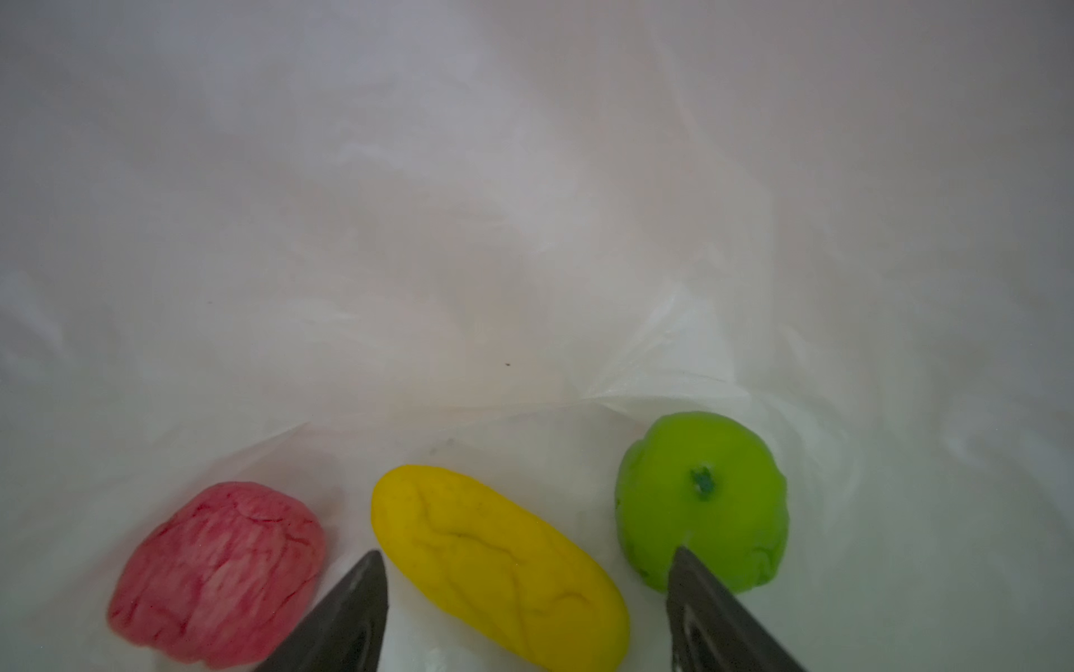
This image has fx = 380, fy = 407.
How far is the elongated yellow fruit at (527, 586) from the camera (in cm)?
15.9
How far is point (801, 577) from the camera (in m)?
0.174
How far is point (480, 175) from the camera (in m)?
0.326
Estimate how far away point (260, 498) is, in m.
0.179
